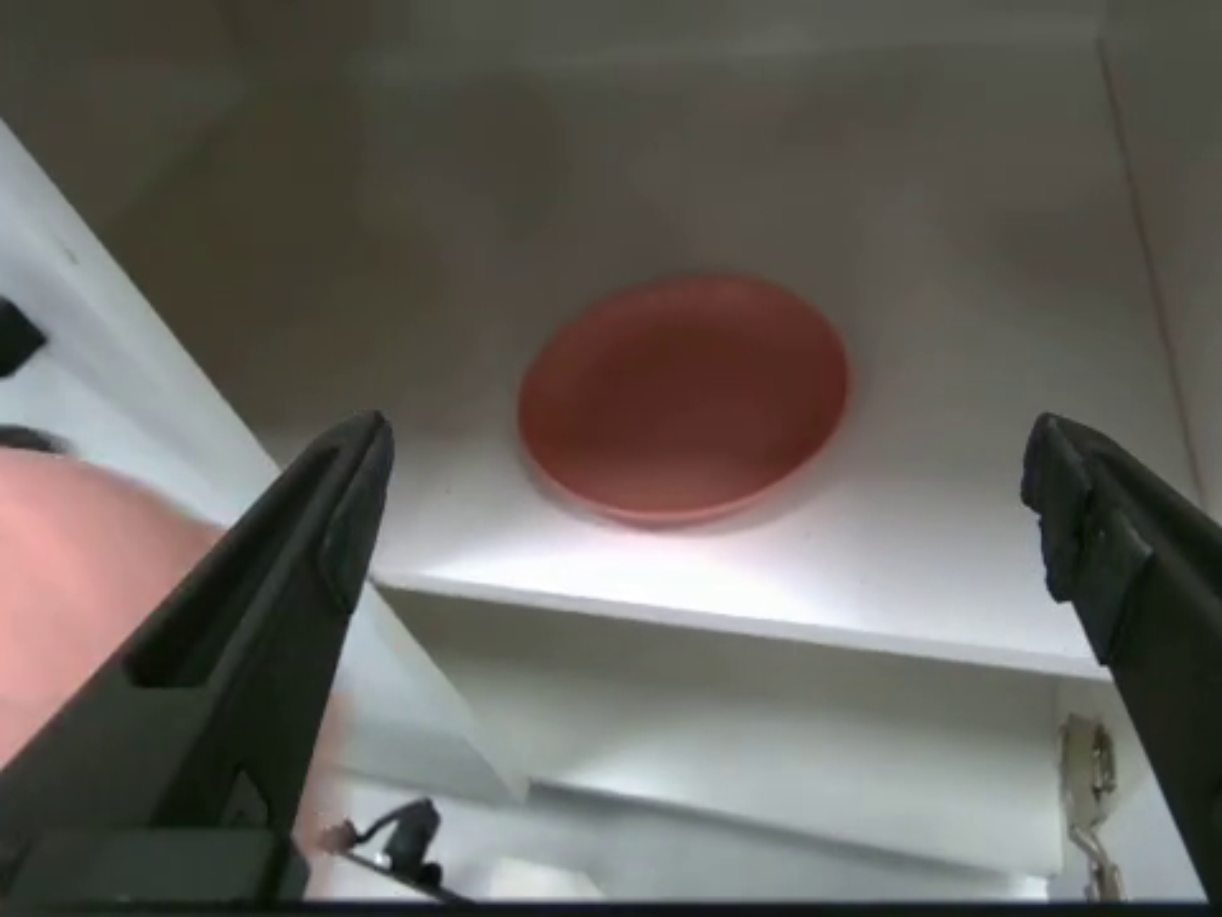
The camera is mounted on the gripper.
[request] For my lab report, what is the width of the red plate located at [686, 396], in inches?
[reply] My estimate is 5.9 in.
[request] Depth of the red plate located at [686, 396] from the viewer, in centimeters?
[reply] Somewhere near 40.0 cm.
